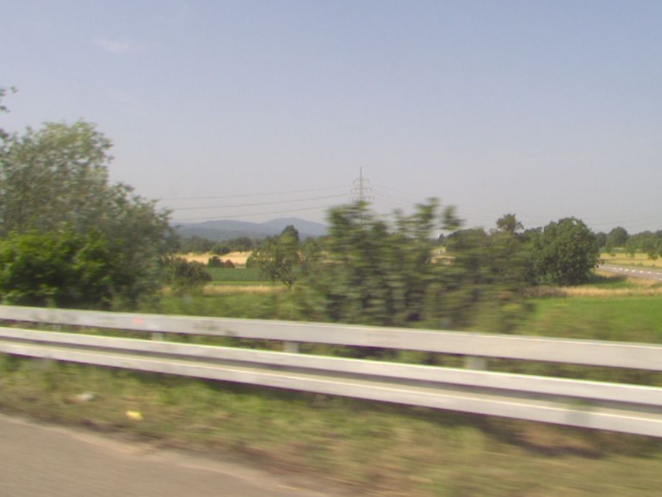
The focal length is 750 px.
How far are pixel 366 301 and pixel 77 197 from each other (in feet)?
39.6

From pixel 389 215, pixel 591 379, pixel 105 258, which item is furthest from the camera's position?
pixel 105 258

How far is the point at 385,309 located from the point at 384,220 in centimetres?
107

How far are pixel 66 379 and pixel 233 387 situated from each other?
2506 mm

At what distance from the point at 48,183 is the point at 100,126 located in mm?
2108

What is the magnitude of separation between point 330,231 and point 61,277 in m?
8.52

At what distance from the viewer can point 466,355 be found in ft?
18.9

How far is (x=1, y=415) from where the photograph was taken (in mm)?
8164

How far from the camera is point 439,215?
10343 mm

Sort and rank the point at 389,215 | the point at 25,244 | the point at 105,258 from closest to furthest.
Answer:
1. the point at 389,215
2. the point at 25,244
3. the point at 105,258

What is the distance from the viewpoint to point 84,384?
8.79m

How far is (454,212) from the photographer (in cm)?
1009

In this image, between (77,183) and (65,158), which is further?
(65,158)

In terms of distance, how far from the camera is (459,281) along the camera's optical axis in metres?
9.65

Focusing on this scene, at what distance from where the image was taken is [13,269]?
16.4 meters

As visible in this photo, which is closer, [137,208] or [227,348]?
[227,348]

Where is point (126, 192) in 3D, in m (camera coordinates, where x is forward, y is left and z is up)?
(24.14, 6.18, 1.64)

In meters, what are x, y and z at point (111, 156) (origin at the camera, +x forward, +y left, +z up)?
(20.68, 5.69, 2.32)

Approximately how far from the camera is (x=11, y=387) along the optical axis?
9242 millimetres

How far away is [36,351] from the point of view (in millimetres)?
9521

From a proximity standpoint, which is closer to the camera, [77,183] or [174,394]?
[174,394]

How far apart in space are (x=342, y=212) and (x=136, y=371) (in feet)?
9.67

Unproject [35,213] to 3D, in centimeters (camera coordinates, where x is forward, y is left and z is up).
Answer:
(2117, 773, 88)
